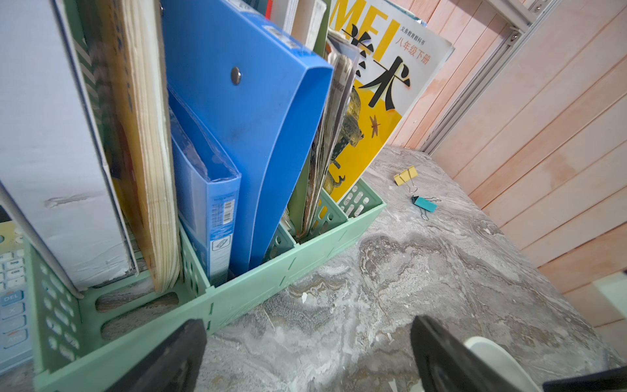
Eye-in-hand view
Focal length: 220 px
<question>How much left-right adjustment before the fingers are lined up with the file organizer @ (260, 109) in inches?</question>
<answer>0.9 inches left.</answer>
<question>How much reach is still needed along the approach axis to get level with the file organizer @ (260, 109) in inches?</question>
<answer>2.1 inches forward.</answer>
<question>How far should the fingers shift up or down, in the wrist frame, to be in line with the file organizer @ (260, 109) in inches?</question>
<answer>About 3.0 inches up.</answer>
